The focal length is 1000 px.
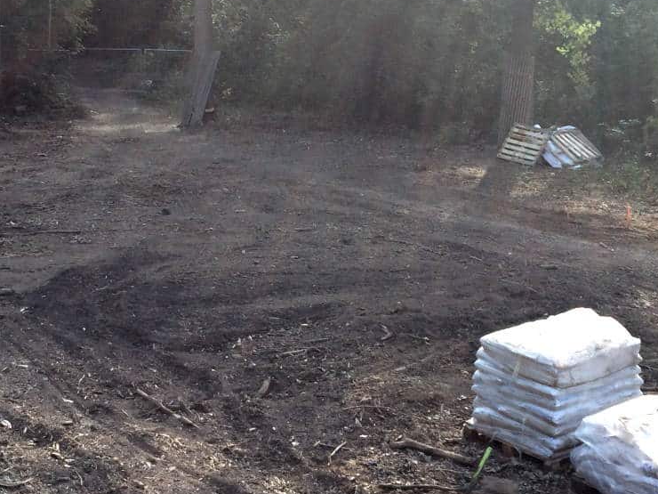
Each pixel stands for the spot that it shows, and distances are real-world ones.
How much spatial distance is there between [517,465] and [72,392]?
290cm

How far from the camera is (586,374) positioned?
5790mm

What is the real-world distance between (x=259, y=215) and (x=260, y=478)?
6096 mm

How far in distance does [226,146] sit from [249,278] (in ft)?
28.0

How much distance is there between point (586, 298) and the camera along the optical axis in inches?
348

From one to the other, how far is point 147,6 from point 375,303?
95.0 ft

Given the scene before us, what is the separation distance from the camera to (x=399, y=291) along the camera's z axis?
882 centimetres

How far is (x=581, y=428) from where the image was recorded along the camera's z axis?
5.55 metres

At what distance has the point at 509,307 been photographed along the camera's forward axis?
8.48 metres

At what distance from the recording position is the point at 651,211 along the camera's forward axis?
1287cm

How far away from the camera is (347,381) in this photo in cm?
702

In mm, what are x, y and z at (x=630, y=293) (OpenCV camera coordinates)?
(2659, 405, 9079)

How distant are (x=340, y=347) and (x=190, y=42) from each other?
25.1m

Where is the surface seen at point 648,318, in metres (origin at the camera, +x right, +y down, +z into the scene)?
(2.62, 0.58, 8.45)

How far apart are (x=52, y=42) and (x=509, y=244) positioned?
1535cm

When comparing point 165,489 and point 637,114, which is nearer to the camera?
point 165,489

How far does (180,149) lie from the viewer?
1666 centimetres

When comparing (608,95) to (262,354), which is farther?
(608,95)

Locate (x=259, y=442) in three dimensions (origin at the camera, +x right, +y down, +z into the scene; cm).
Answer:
(-43, 118, 606)

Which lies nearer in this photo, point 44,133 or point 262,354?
point 262,354

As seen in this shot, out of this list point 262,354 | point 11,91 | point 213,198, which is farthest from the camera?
point 11,91

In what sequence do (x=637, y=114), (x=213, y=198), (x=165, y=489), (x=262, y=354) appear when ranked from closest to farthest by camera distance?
(x=165, y=489), (x=262, y=354), (x=213, y=198), (x=637, y=114)

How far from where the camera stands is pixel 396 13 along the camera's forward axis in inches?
785
